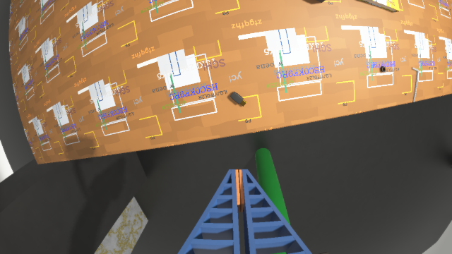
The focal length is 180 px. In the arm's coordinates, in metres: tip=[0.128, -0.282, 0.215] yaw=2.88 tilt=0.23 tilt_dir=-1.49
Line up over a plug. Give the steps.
Plug: pixel (238, 99)
Where the gripper would land: (239, 118)
Error right in the picture: about -0.002 m
Error up in the picture: about 0.031 m
Picture right, in the arm's axes = (cos(yaw), sin(yaw)) = (cos(2.88), sin(2.88)) = (-0.966, 0.259)
Picture up, in the arm's axes = (-sin(yaw), cos(yaw)) = (-0.259, -0.966)
Move = error right * picture right + error up * picture up = -0.002 * (-0.966, 0.259) + 0.031 * (-0.259, -0.966) = (-0.006, -0.030) m
Goal = tip + move = (0.128, -0.282) + (-0.006, -0.030) = (0.122, -0.312) m
Length of the move = sqrt((-0.006)^2 + (-0.030)^2) = 0.031 m
Lined up already (within 0.02 m)? 0.031 >= 0.02, so no
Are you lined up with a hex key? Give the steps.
Hex key: pixel (416, 83)
Where the gripper would land: (239, 118)
Error right in the picture: about 0.362 m
Error up in the picture: about 0.093 m
Picture right, in the arm's axes = (cos(yaw), sin(yaw)) = (cos(2.88), sin(2.88)) = (-0.966, 0.259)
Picture up, in the arm's axes = (-sin(yaw), cos(yaw)) = (-0.259, -0.966)
Move = error right * picture right + error up * picture up = 0.362 * (-0.966, 0.259) + 0.093 * (-0.259, -0.966) = (-0.374, 0.004) m
Goal = tip + move = (0.128, -0.282) + (-0.374, 0.004) = (-0.246, -0.278) m
Length of the move = sqrt((-0.374)^2 + 0.004^2) = 0.374 m
Lined up (within 0.02 m)? 0.374 >= 0.02, so no
